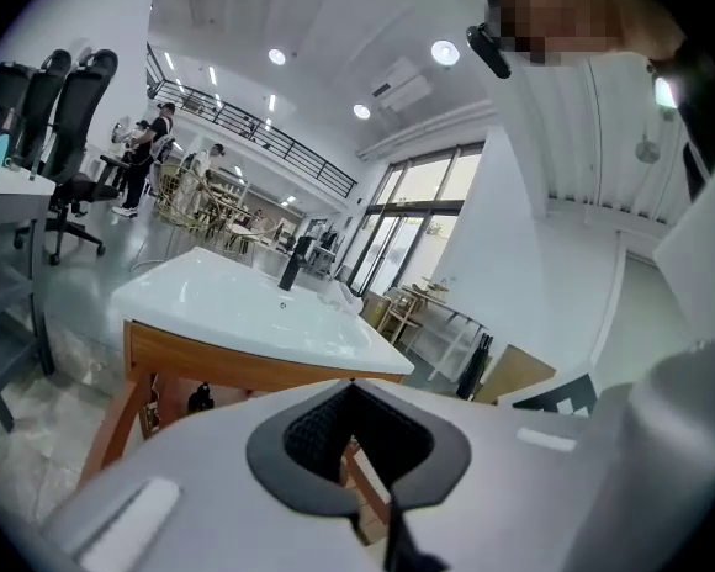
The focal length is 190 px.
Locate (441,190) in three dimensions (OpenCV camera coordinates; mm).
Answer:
(1847, -2079, 3604)

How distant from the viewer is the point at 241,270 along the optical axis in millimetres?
498

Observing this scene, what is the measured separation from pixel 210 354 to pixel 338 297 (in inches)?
18.30

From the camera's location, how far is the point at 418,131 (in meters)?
3.932

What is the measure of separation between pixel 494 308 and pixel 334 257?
412.0 cm

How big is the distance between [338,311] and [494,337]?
2192mm

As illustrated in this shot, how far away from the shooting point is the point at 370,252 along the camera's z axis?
4.890 metres

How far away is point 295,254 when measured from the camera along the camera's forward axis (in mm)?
540

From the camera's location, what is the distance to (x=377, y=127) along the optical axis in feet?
15.943

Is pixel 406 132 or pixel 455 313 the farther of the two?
pixel 406 132

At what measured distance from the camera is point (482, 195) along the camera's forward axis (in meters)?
2.534

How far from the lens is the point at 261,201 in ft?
19.019

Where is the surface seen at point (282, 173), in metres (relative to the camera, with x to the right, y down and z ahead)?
(-2.257, -3.478, 4.930)

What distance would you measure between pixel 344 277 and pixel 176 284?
5.200 metres

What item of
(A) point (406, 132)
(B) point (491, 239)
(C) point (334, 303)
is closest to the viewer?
(C) point (334, 303)

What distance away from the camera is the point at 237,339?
225 mm

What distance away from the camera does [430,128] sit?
3.626 metres

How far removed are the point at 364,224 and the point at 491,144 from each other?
12.814 feet

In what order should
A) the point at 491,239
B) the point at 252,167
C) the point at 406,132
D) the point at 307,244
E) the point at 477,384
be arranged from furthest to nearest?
the point at 252,167, the point at 406,132, the point at 491,239, the point at 477,384, the point at 307,244

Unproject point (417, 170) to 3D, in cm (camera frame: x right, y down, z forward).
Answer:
(167.5, -319.8, 456.3)

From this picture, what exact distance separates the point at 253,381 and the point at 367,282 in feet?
13.944

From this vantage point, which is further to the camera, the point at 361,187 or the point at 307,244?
the point at 361,187
